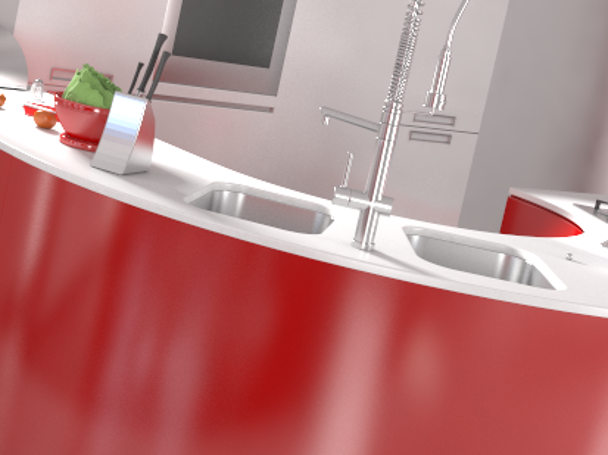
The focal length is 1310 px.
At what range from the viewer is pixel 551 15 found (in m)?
6.00

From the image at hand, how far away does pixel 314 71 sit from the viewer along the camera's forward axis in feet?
17.0

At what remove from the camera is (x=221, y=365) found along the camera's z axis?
8.97ft

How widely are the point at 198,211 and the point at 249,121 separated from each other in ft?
7.53

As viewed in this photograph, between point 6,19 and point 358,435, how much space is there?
216cm

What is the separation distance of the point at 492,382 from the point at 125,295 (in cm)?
77

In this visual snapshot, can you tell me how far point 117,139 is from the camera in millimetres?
2995

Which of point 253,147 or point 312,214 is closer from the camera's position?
point 312,214

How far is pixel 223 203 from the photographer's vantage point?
126 inches

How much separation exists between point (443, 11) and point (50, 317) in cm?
308

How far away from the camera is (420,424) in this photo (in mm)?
2713

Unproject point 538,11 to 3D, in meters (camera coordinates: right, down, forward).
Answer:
(1.04, -0.97, 5.93)

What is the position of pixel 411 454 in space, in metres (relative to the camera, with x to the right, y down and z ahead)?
(0.21, 0.45, 2.72)

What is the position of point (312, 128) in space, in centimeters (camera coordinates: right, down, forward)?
(3, -40, 526)

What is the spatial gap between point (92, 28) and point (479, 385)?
2278mm

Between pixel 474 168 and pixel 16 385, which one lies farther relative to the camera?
pixel 474 168

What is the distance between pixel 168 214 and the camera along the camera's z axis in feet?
8.98

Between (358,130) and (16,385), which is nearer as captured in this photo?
(16,385)

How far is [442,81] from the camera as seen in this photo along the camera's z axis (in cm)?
278

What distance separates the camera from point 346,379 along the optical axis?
2.69 meters

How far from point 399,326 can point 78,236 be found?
727mm

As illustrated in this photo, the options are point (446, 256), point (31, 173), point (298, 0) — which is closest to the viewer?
point (31, 173)

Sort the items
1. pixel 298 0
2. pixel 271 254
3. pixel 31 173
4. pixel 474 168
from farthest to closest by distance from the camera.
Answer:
pixel 474 168 > pixel 298 0 > pixel 31 173 > pixel 271 254
